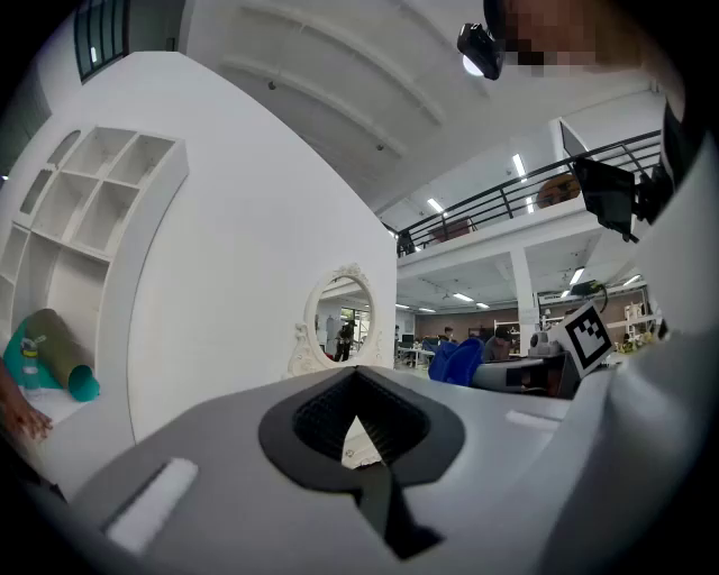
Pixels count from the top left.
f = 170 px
[request] I wonder if the spot at (299, 413) is further away from the camera than the spot at (230, 152). Yes or no?
[reply] No.
[request] closer to camera: the spot at (498, 264) or the spot at (209, 218)?
[reply] spot at (209, 218)
[request] What's the 3D distance the spot at (498, 264) to the spot at (209, 218) (feet)?
[reply] 13.9
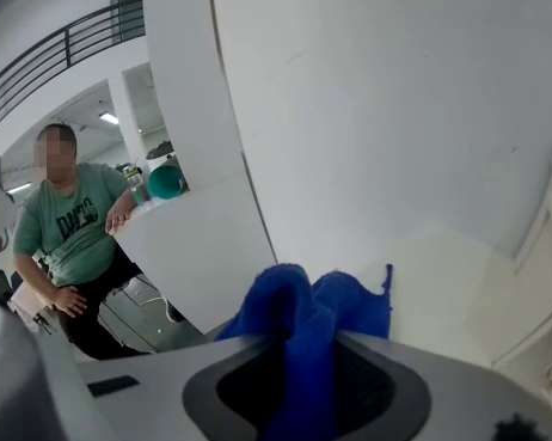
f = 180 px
[request] I wonder if the spot at (337, 102) is further away from the camera than the spot at (341, 173). Yes or no?
[reply] No.
[request] closer to camera: the spot at (178, 102) or the spot at (351, 87)?
[reply] spot at (351, 87)
[request] What's the 3D distance the spot at (341, 173) to the spot at (304, 111) (feet)?
[reply] 0.5
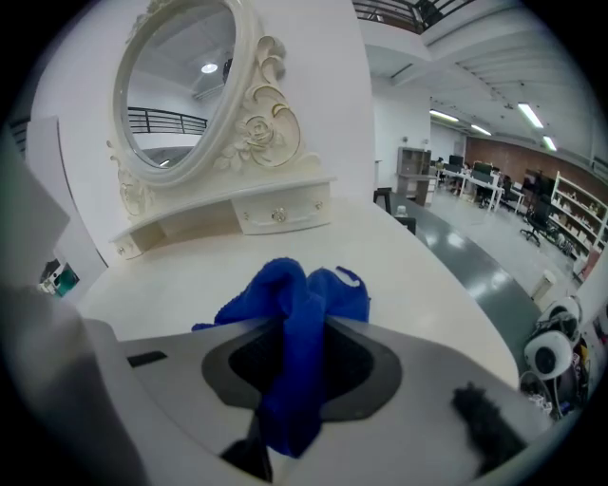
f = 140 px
[request] I wonder if the spot at (271, 283) is further away from the camera than the spot at (284, 115). Yes or no?
[reply] No.
[request] closer to camera: the spot at (401, 304) or the spot at (318, 214)?
[reply] spot at (401, 304)
[request] What's the 3D distance the spot at (318, 214) to the spot at (284, 115) (feet)?
[reply] 0.7
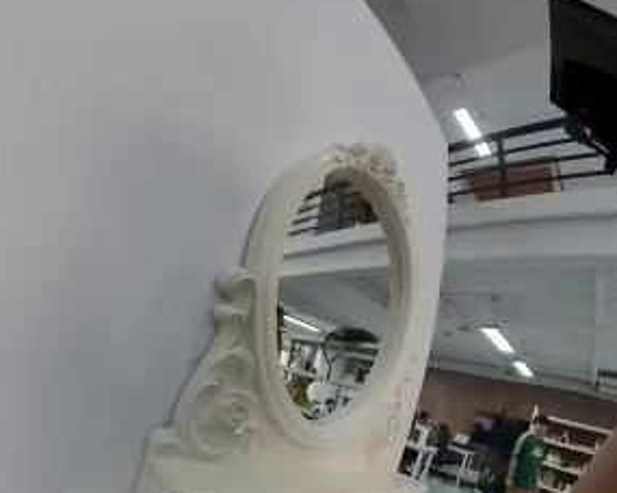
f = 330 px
[request] closer to camera: the spot at (20, 215) or the spot at (76, 83)?
[reply] spot at (20, 215)
[request] What's the 3D distance the spot at (434, 128) to the spot at (94, 364) (feet)?
[reply] 4.6
